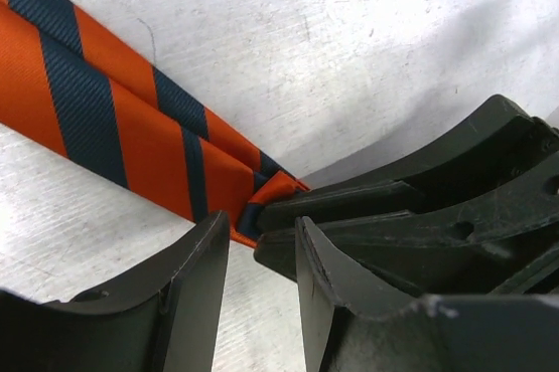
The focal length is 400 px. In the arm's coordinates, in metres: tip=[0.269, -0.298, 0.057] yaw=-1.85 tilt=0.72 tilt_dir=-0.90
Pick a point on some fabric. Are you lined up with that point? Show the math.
Fabric: pixel (39, 67)
Where the gripper would land if it went straight down: (228, 194)
Offset right in the image: about -0.066 m
Offset up in the image: about 0.056 m
Image right, in the arm's axes = (cos(yaw), sin(yaw)) = (cos(-1.85), sin(-1.85)) = (-0.276, -0.961)
Image up, in the arm's axes = (-sin(yaw), cos(yaw)) = (0.961, -0.276)
Move = offset right * image right + offset up * image up = -0.066 * (-0.276, -0.961) + 0.056 * (0.961, -0.276) = (0.072, 0.048) m
Target = tip + move = (0.269, -0.298) + (0.072, 0.048) = (0.341, -0.250) m
Length of the move = sqrt(0.072^2 + 0.048^2) = 0.087 m
Lined up (within 0.02 m)? 0.087 >= 0.02, so no
